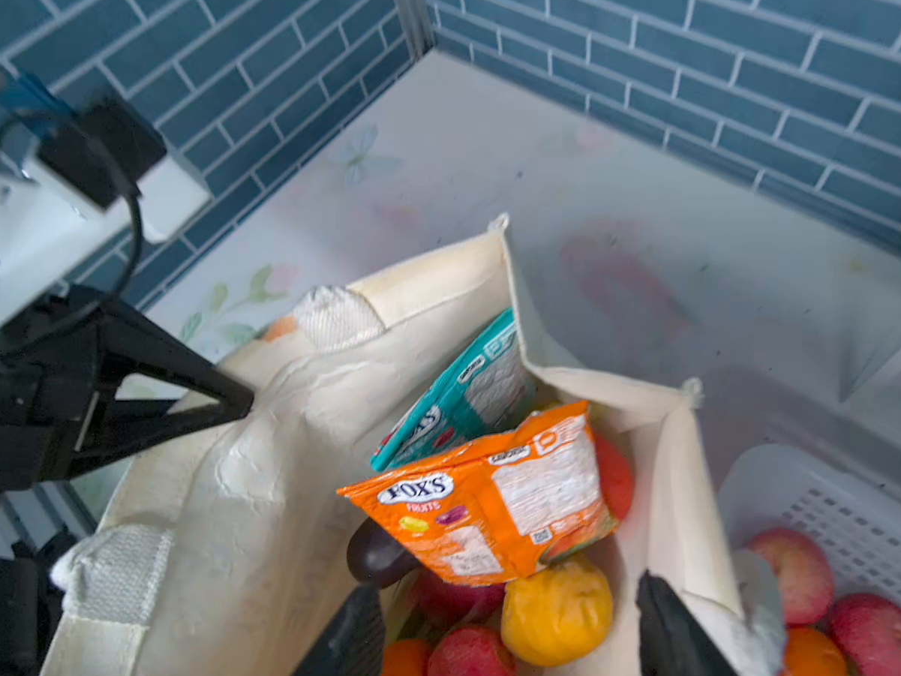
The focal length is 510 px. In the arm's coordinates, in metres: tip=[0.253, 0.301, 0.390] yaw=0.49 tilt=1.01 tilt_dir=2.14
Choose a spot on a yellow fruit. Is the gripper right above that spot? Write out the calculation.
Yellow fruit: pixel (556, 613)
Where the gripper would land: (549, 630)
Gap right in the picture ≈ 0.005 m
Gap up in the picture ≈ 0.009 m
Picture right, in the arm's axes = (cos(yaw), sin(yaw)) = (cos(0.49), sin(0.49)) = (0.882, 0.471)
Picture up, in the arm's axes = (-sin(yaw), cos(yaw)) = (-0.471, 0.882)
Move = gap right × picture right + gap up × picture up = 0.005 × (0.882, 0.471) + 0.009 × (-0.471, 0.882) = (0.000, 0.010) m
Goal = tip + move = (0.253, 0.301) + (0.000, 0.010) = (0.253, 0.311) m
Length of the move = √(0.000² + 0.010²) = 0.010 m
Lined up (within 0.02 m)? 0.010 < 0.02, so yes
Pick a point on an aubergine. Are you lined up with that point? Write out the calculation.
Aubergine: pixel (378, 559)
Where the gripper would land: (549, 630)
Gap right in the picture ≈ -0.109 m
Gap up in the picture ≈ 0.038 m
Picture right, in the arm's axes = (cos(yaw), sin(yaw)) = (cos(0.49), sin(0.49)) = (0.882, 0.471)
Picture up, in the arm's axes = (-sin(yaw), cos(yaw)) = (-0.471, 0.882)
Move = gap right × picture right + gap up × picture up = -0.109 × (0.882, 0.471) + 0.038 × (-0.471, 0.882) = (-0.114, -0.018) m
Goal = tip + move = (0.253, 0.301) + (-0.114, -0.018) = (0.139, 0.283) m
Length of the move = √((-0.114)² + (-0.018)²) = 0.115 m
Lined up (within 0.02 m)? 0.115 ≥ 0.02, so no
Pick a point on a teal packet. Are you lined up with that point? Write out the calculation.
Teal packet: pixel (468, 392)
Where the gripper would land: (549, 630)
Gap right in the picture ≈ -0.045 m
Gap up in the picture ≈ 0.130 m
Picture right, in the arm's axes = (cos(yaw), sin(yaw)) = (cos(0.49), sin(0.49)) = (0.882, 0.471)
Picture up, in the arm's axes = (-sin(yaw), cos(yaw)) = (-0.471, 0.882)
Move = gap right × picture right + gap up × picture up = -0.045 × (0.882, 0.471) + 0.130 × (-0.471, 0.882) = (-0.101, 0.093) m
Goal = tip + move = (0.253, 0.301) + (-0.101, 0.093) = (0.152, 0.394) m
Length of the move = √((-0.101)² + 0.093²) = 0.137 m
Lined up (within 0.02 m)? 0.137 ≥ 0.02, so no
